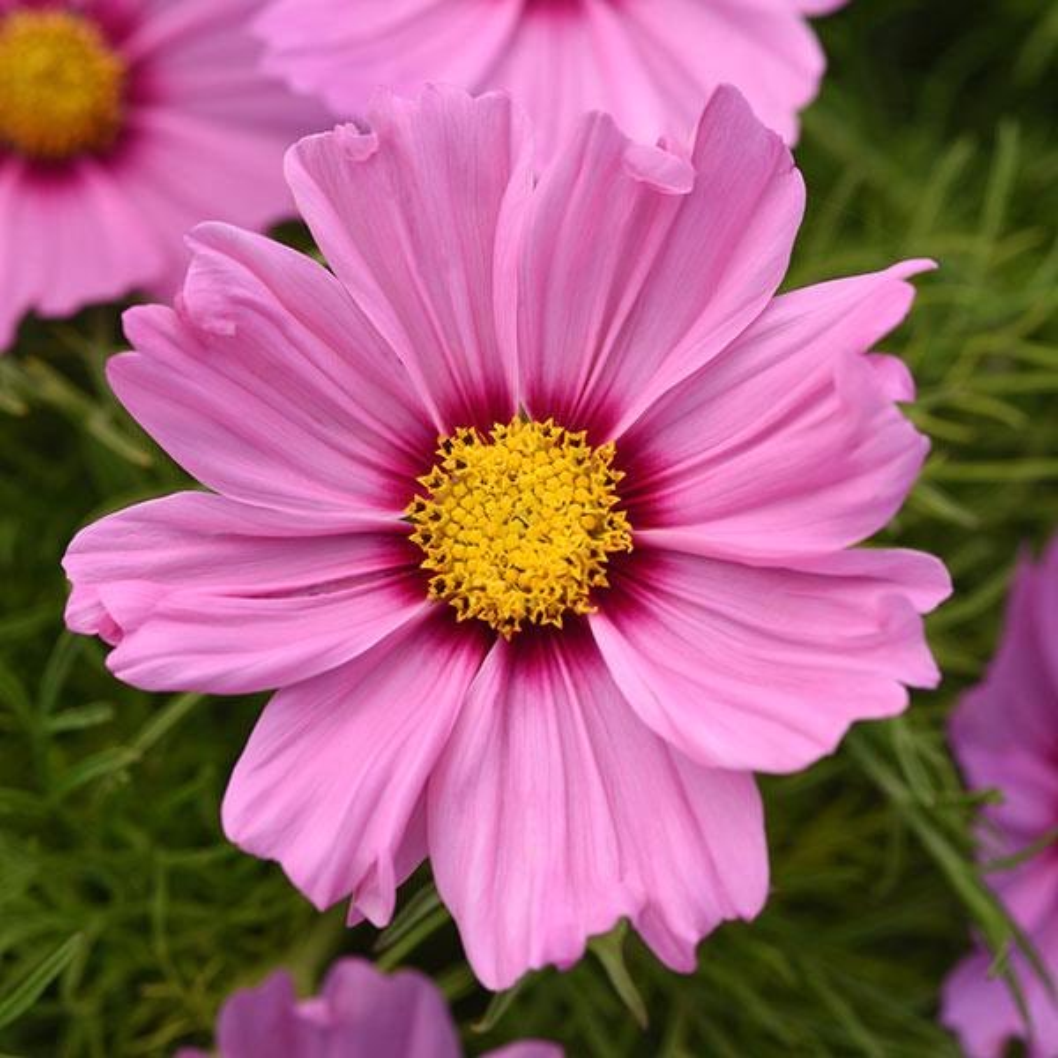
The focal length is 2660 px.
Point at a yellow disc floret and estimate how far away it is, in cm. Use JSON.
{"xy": [519, 522], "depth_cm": 22.9}
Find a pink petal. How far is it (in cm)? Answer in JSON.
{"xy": [581, 819], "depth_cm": 21.7}
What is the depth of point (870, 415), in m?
0.206
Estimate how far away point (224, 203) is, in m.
0.280
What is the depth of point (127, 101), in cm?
29.5
